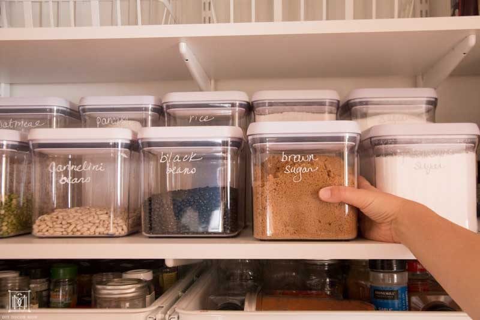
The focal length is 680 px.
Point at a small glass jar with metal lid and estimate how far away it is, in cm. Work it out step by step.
Location: (120, 293)
Edges: (95, 295), (146, 292)
Size in the image = sqrt((146 - 95)^2 + (295 - 292)^2) = 51 px
True size ≈ 7.4 cm
Depth = focal length * true size / size in the image = 680 * 7.4 / 51 = 98.7 cm
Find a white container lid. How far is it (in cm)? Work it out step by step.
Location: (303, 128)
Edges: (246, 131), (359, 128)
Size in the image = sqrt((359 - 246)^2 + (131 - 128)^2) = 113 px
True size ≈ 15.9 cm
Depth = focal length * true size / size in the image = 680 * 15.9 / 113 = 95.7 cm
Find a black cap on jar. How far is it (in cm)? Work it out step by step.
Location: (387, 265)
Edges: (368, 265), (406, 265)
Size in the image = 406 - 368 = 38 px
True size ≈ 5.6 cm
Depth = focal length * true size / size in the image = 680 * 5.6 / 38 = 100.2 cm
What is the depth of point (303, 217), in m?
0.954
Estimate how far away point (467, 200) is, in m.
0.950
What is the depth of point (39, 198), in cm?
103.2
